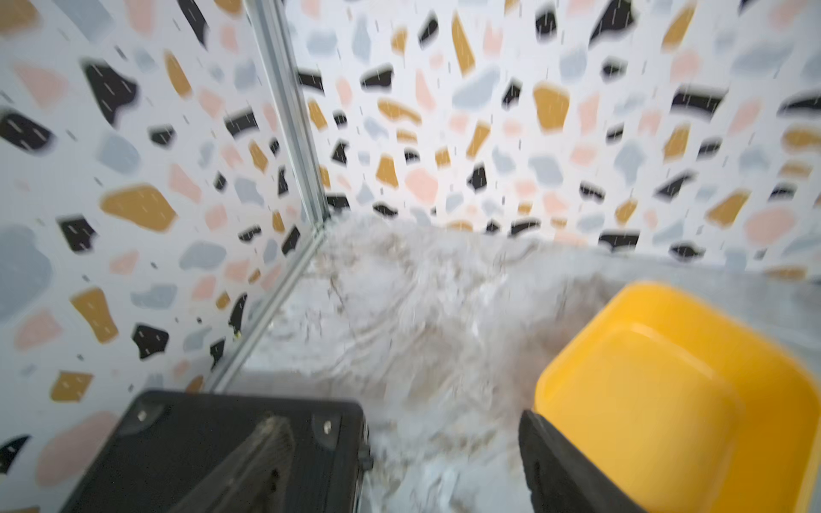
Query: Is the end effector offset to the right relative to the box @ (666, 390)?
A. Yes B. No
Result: B
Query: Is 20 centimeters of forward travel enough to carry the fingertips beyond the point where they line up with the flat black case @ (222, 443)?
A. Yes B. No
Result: A
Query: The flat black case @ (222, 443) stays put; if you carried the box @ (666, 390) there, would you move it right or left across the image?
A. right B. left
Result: B
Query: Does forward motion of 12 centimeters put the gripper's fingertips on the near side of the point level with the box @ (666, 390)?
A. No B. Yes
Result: B
